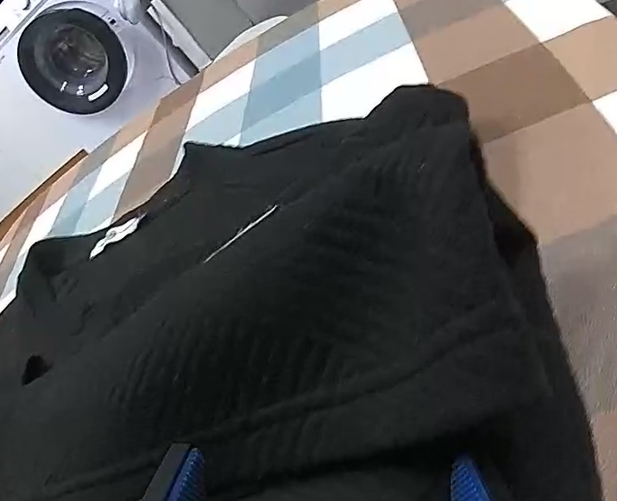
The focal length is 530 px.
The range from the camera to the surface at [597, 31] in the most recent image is 23.7 cm.
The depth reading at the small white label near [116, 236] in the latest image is 36.2 cm.
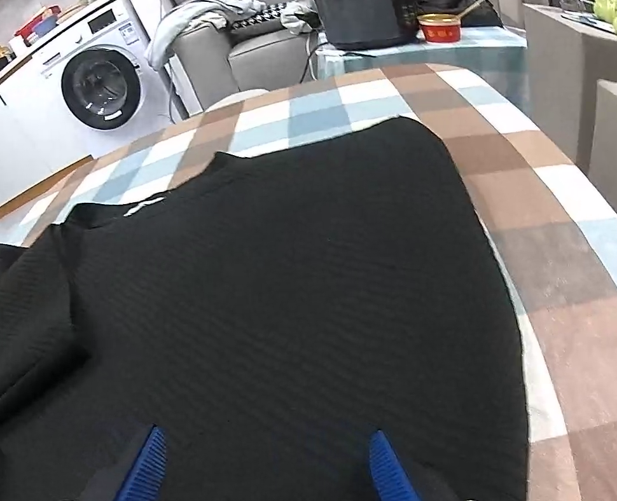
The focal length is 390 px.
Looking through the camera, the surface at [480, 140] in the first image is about 23.0 cm away.
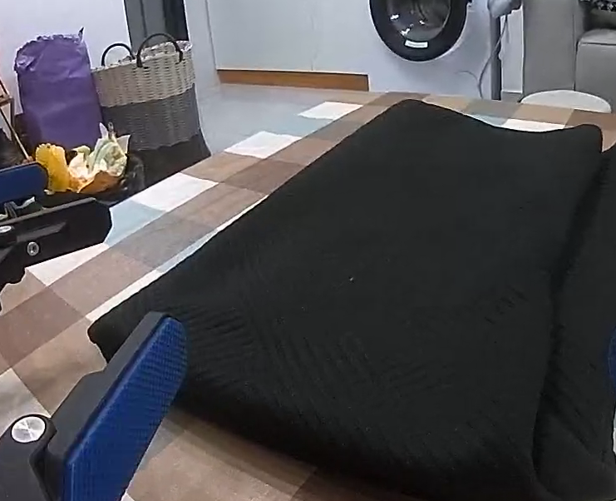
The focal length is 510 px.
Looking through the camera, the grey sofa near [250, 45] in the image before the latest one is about 166.3 cm away.
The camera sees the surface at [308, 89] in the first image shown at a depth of 36.4 cm.
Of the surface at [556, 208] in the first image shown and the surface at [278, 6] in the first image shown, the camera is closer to the surface at [556, 208] in the first image shown.
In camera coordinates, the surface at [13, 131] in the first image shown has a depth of 240.8 cm.
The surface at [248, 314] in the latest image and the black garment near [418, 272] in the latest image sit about 9.2 cm from each other.
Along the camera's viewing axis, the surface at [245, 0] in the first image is 165.6 cm out.
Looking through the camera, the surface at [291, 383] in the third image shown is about 20.9 cm away.
